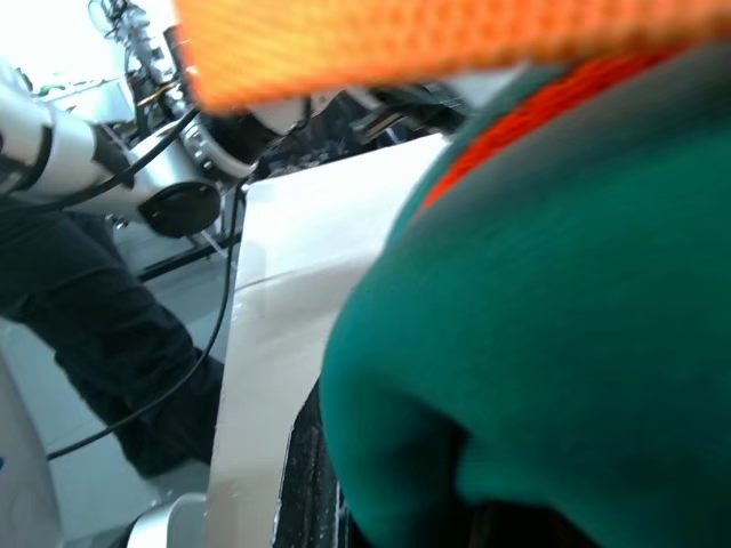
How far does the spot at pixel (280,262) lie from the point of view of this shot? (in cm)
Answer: Estimated at 50.1 centimeters.
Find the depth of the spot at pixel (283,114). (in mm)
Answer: 326 millimeters, roughly.
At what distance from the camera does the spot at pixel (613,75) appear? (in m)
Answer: 0.050 meters or so.
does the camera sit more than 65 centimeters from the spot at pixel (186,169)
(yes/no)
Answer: No.
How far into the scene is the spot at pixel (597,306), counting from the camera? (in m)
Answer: It's roughly 0.045 meters from the lens.
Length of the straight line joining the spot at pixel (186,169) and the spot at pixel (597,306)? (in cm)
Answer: Best guess: 34.7 centimeters.
